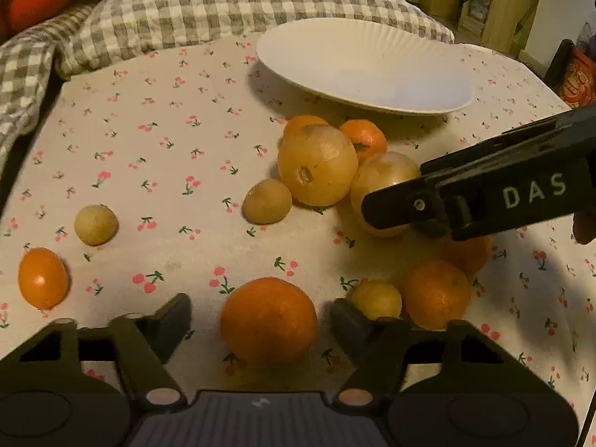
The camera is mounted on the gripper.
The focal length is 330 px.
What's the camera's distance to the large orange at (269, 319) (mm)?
129 millimetres
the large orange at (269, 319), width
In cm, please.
4.2 centimetres
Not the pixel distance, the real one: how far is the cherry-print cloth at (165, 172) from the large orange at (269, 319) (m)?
0.145 metres
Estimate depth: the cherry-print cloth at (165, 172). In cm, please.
22.8 centimetres
